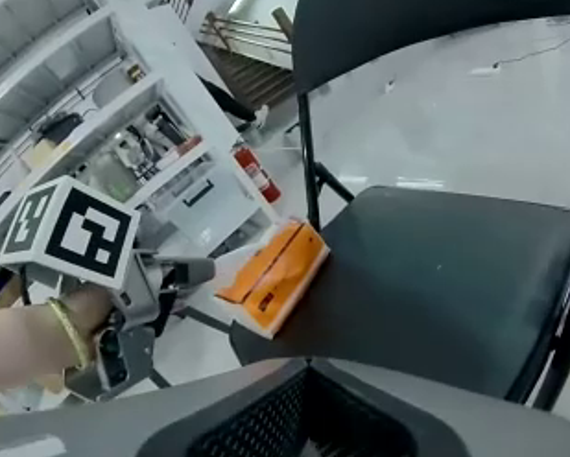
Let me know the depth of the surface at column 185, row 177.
about 141.6 centimeters
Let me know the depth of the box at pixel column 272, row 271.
about 36.2 centimeters
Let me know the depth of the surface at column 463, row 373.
about 19.6 centimeters
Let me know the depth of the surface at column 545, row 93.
about 99.5 centimeters
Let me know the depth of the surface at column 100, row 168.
about 117.3 centimeters
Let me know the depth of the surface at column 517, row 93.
about 115.2 centimeters
